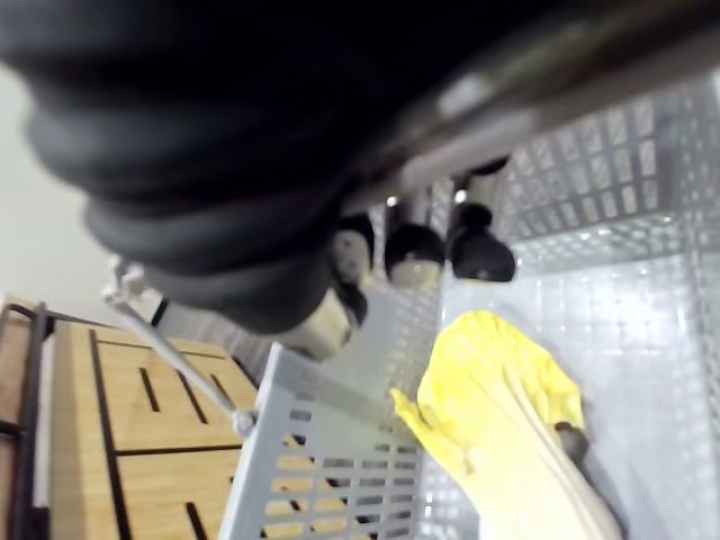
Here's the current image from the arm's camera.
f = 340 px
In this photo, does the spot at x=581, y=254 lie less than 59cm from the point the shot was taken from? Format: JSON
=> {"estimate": true}
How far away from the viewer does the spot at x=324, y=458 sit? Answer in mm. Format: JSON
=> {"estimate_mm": 229}
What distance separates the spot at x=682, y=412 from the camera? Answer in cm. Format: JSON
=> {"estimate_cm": 21.7}
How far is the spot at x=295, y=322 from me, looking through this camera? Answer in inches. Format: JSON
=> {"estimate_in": 3.2}
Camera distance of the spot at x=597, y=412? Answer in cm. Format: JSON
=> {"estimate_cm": 24.4}
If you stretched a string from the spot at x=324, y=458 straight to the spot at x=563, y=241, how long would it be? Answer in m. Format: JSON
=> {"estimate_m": 0.262}
